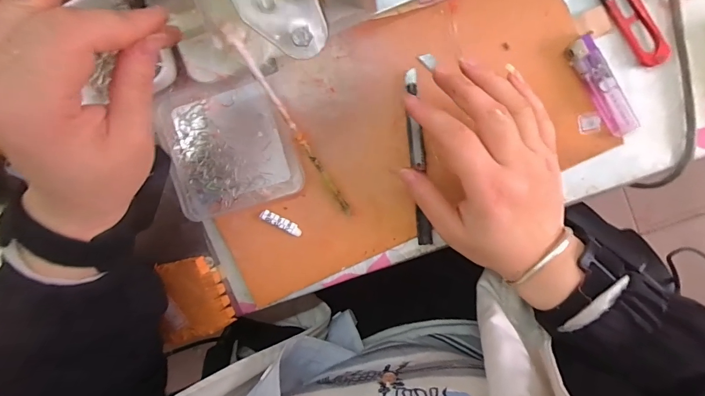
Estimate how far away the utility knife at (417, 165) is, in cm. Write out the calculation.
Opposite edges: (409, 70), (426, 245)
Real size parallel to the image plane ≈ 14.0 cm
Size in pixels = √((426 - 409)² + (245 - 70)²) = 176 px
Focal length ≈ 380 px
Distance from the camera = focal length · real size / size in pixels = 380 · 14.0 / 176 = 30.2 cm
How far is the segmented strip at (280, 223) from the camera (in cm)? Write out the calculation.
Opposite edges: (260, 213), (302, 234)
Real size parallel to the image plane ≈ 3.9 cm
Size in pixels = √((302 - 260)² + (234 - 213)²) = 47 px
Distance from the camera = focal length · real size / size in pixels = 380 · 3.9 / 47 = 31.5 cm
